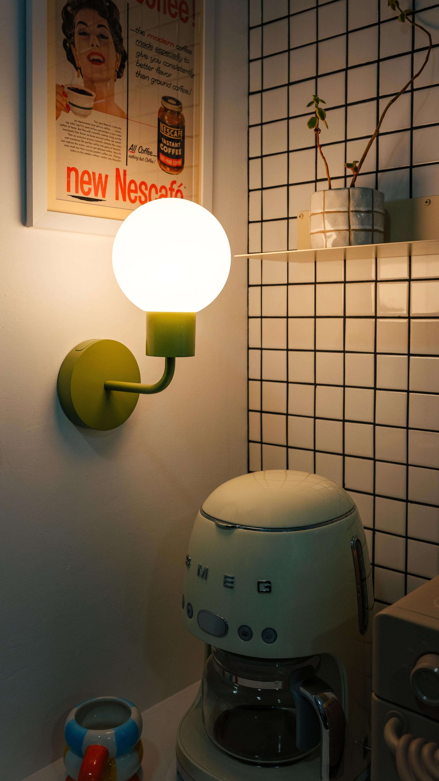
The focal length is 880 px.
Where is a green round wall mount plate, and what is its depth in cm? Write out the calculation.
Location: (91, 382)
Edge pixels: (92, 428), (102, 339)
Size in pixels = sqrt((102 - 92)^2 + (428 - 339)^2) = 90 px
Actual size: about 10.9 cm
Distance from the camera = focal length * actual size / size in pixels = 880 * 10.9 / 90 = 106.6 cm
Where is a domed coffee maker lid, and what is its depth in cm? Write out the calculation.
Location: (277, 500)
Edge pixels: (204, 502), (351, 499)
Size in pixels = sqrt((351 - 204)^2 + (502 - 499)^2) = 147 px
Actual size: about 16.8 cm
Distance from the camera = focal length * actual size / size in pixels = 880 * 16.8 / 147 = 100.6 cm
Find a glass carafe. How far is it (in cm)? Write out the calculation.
Location: (251, 707)
Edge pixels: (217, 648), (277, 765)
Size in pixels = sqrt((277 - 217)^2 + (765 - 648)^2) = 131 px
Actual size: about 15.3 cm
Distance from the camera = focal length * actual size / size in pixels = 880 * 15.3 / 131 = 102.8 cm
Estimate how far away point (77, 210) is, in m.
1.069
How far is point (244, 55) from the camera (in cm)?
129.5
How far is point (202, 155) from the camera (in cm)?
121.5
